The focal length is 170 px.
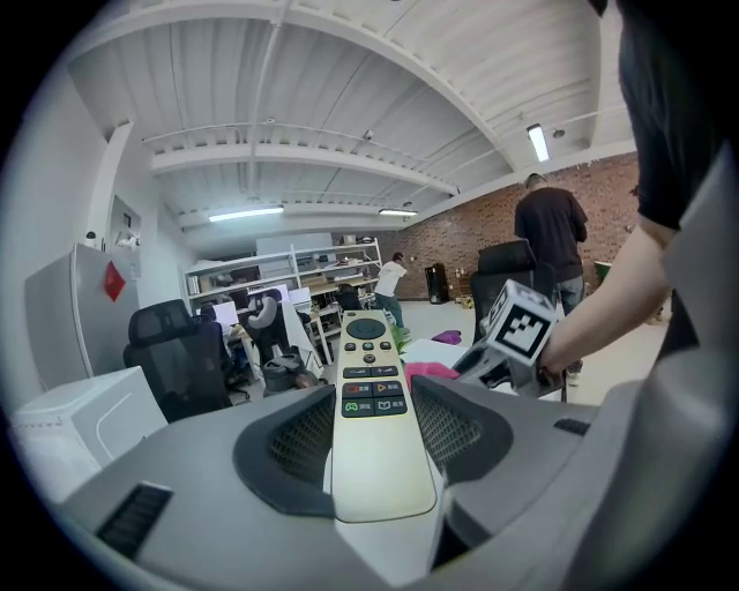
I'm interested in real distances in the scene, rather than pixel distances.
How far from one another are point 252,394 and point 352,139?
3.405 metres

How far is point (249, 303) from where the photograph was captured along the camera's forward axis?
1.325m

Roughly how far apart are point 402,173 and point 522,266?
8.768ft

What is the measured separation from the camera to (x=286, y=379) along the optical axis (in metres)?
0.309

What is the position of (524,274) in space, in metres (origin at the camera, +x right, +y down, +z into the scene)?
(0.886, -0.111, 0.820)

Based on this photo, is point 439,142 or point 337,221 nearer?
point 439,142

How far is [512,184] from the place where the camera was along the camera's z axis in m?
2.862

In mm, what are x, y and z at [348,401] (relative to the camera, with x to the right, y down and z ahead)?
(-13, 58, 84)

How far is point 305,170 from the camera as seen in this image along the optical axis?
7.202ft

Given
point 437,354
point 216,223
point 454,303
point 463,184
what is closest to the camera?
point 437,354

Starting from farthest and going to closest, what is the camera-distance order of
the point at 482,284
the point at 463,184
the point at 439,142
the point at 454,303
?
the point at 454,303
the point at 463,184
the point at 439,142
the point at 482,284

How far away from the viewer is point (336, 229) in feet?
13.531

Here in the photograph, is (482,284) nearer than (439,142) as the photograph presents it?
Yes

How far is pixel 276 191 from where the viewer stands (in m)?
2.473

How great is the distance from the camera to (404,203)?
411.3 centimetres

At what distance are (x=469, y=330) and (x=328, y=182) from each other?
3497 mm

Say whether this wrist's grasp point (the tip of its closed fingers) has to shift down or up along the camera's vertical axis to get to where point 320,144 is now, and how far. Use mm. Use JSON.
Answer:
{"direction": "up", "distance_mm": 1952}

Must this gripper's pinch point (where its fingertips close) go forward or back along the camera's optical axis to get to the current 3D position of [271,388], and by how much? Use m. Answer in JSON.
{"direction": "forward", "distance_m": 0.195}

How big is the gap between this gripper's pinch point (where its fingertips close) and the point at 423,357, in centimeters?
62.8

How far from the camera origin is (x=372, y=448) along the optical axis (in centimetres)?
6.3

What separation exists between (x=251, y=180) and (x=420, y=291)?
5.108 metres

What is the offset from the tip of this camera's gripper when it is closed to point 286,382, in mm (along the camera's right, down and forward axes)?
(-181, 128, 199)

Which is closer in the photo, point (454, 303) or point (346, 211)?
point (346, 211)

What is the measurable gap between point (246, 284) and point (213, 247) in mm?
1665

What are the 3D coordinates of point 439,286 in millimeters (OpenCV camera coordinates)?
(1907, -182, 4774)

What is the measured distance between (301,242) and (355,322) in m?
4.736

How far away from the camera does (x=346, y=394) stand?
0.088 meters
